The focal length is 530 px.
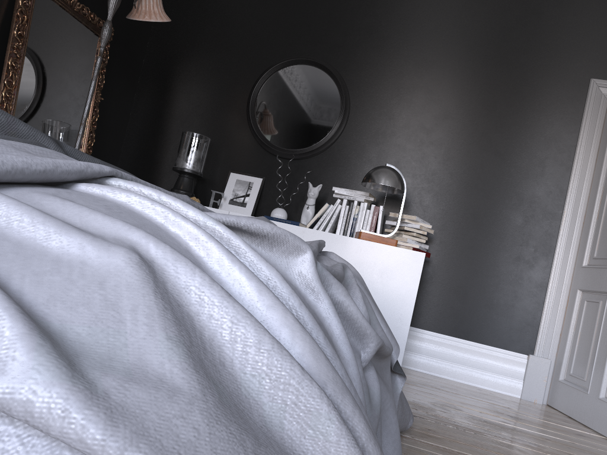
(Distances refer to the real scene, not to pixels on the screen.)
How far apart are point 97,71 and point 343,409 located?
10.8ft

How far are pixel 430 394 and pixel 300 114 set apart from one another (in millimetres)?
2543

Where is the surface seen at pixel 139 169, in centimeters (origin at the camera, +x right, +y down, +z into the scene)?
(-153, -64, 489)

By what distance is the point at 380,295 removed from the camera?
3653mm

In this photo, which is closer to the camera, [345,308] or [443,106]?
[345,308]

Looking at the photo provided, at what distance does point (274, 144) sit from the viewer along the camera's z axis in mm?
4588

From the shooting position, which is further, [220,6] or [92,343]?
[220,6]

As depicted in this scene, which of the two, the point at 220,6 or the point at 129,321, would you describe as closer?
the point at 129,321

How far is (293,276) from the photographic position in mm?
1295

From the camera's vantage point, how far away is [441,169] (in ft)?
14.1

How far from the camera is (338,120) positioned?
4.47m

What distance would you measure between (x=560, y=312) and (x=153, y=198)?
384 centimetres

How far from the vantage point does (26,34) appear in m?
3.51

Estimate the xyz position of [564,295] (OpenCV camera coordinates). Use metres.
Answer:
(1.98, 0.44, 3.99)

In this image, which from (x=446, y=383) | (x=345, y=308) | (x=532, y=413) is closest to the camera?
(x=345, y=308)

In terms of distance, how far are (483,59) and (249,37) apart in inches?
81.0

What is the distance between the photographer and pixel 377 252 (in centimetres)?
369

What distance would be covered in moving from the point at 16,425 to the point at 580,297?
4.12 meters

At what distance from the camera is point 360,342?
1505 millimetres

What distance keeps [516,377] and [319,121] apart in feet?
8.52

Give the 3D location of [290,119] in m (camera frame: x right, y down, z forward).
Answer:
(-0.11, -1.03, 4.58)

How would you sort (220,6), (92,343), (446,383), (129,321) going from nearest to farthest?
1. (92,343)
2. (129,321)
3. (446,383)
4. (220,6)

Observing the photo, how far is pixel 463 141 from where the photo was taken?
4273mm
